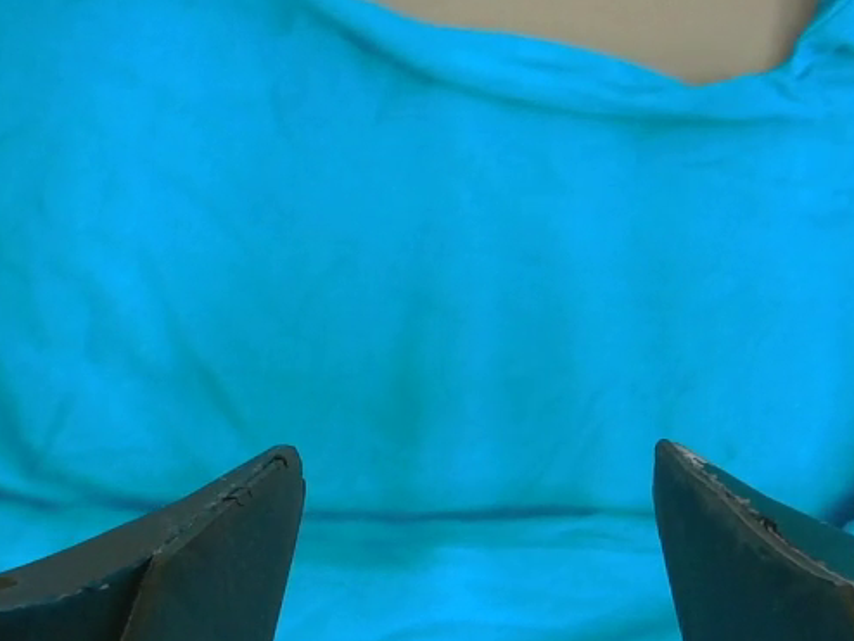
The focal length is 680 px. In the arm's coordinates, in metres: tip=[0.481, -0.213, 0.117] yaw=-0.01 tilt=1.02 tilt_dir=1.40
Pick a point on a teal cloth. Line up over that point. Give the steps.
Teal cloth: at (237, 209)
Spot straight below the gripper: (414, 461)
Offset right in the picture ≈ -0.062 m
Offset up in the picture ≈ 0.084 m
Picture right, in the arm's axes = (cos(yaw), sin(yaw)) = (cos(-0.01), sin(-0.01)) = (1.000, -0.010)
Picture up, in the arm's axes = (-sin(yaw), cos(yaw)) = (0.010, 1.000)
Move = offset right * picture right + offset up * picture up = -0.062 * (1.000, -0.010) + 0.084 * (0.010, 1.000) = (-0.061, 0.085) m
New position = tip + move = (0.481, -0.213) + (-0.061, 0.085) = (0.420, -0.128) m
Length of the move = sqrt((-0.061)^2 + 0.085^2) = 0.105 m
Lined up already (within 0.02 m)? 0.105 >= 0.02, so no
